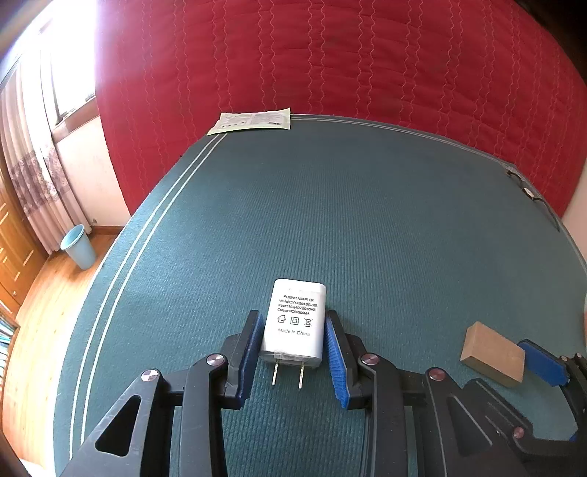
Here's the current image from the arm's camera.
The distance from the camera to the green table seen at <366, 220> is 187 mm.
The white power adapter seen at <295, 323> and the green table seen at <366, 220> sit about 120 mm from each other.
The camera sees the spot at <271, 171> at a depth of 238 mm.
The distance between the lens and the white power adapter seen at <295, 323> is 105 mm.
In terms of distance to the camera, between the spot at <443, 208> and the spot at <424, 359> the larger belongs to the spot at <443, 208>.
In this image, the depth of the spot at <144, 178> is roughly 539 mm.
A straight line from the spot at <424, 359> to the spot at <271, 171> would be 228 mm long.
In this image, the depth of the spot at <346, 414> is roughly 94 mm.
